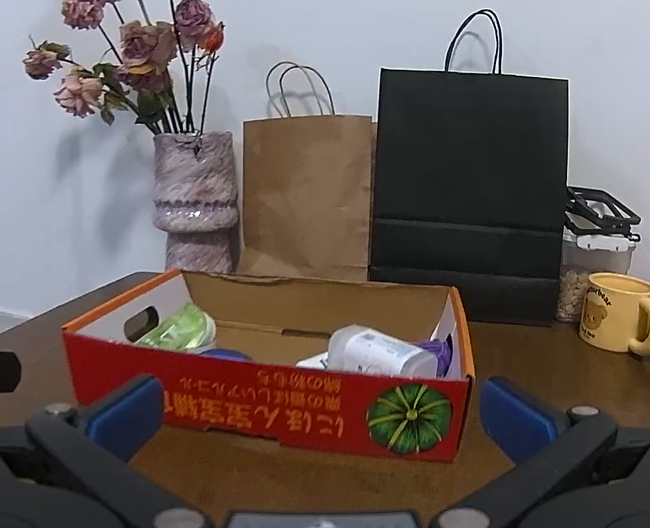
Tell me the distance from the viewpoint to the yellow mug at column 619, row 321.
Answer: 0.495 m
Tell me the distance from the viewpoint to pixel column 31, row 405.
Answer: 0.367 m
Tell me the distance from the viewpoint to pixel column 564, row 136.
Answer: 0.546 m
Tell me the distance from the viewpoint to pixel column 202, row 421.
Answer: 0.352 m
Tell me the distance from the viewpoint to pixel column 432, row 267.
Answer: 0.624 m
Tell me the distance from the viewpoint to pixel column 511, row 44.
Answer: 0.636 m
